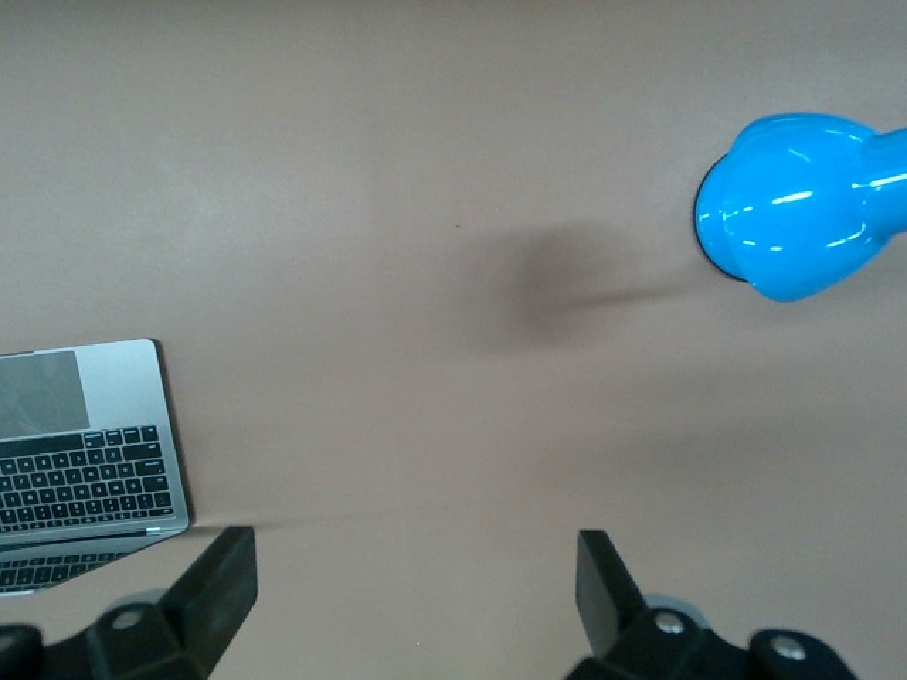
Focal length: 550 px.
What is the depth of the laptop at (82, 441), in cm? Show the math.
Actual size ≈ 23.3 cm
Opposite edges: (72, 348), (97, 566)
Size in the image = √((97 - 72)² + (566 - 348)²) = 219 px
Depth = focal length · actual size / size in the image = 550 · 23.3 / 219 = 58.5 cm
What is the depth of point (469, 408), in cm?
58.2
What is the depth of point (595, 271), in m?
0.564
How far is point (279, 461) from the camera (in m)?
0.590
